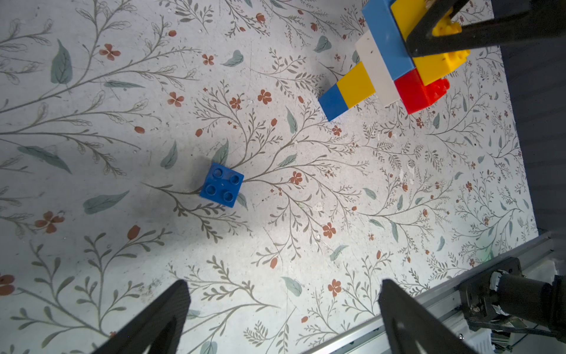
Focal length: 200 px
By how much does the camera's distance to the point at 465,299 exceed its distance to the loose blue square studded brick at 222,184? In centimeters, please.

14.0 centimeters

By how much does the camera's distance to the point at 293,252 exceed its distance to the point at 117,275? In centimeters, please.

6.2 centimeters

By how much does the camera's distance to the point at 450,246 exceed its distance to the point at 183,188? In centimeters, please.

14.8 centimeters

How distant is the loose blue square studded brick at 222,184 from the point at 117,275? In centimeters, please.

10.7 centimeters

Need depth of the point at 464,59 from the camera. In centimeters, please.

13.3 centimeters

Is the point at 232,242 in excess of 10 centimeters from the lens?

Yep

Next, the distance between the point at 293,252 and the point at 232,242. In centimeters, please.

7.0 centimeters

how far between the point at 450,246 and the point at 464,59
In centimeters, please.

31.9 centimeters

